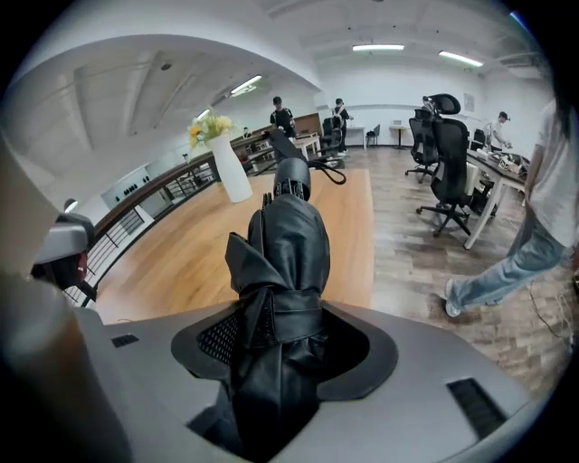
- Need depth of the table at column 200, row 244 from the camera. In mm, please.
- Approximately 338 mm.
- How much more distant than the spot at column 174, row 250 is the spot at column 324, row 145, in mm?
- Depth difference is 4165 mm.
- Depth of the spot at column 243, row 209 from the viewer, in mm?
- It's 443 mm away.
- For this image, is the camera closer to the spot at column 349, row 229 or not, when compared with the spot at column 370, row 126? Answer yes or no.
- Yes.
